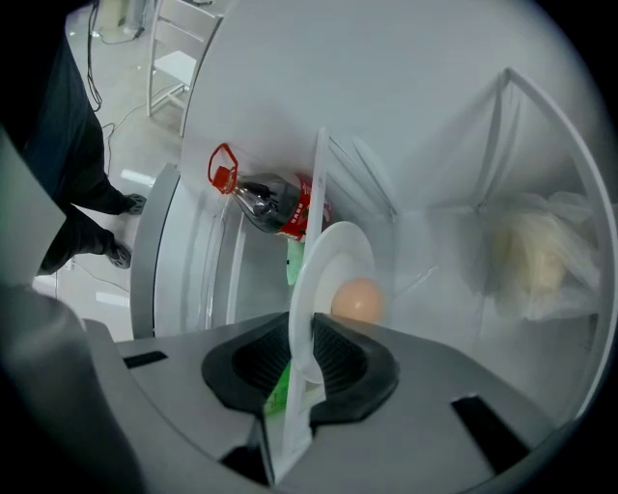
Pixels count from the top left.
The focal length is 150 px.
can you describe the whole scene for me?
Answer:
a gripper with black fingers reaches into what looks like an open fridge, around a white plate with a brownish egg. a red-capped bottle of dark drink lies on one side, and a clear plastic bag with something pale in it sits on the other. in the background there's a person in dark trousers and shoes, a white chair and some cables on a light floor.
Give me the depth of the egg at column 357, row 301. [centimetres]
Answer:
The scene depth at the egg at column 357, row 301 is 12.3 cm.
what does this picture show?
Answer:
a gripper is holding a white plate with an egg by it inside what looks like an open fridge, with a bottle of dark drink nearby.
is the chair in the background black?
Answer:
no, the chair is white.
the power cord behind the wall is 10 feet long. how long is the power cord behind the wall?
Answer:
10 feet
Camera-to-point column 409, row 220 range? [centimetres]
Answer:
The camera is separated from point column 409, row 220 by 30.4 cm.
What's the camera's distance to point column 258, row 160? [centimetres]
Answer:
Point column 258, row 160 sits 20.3 cm from the camera.
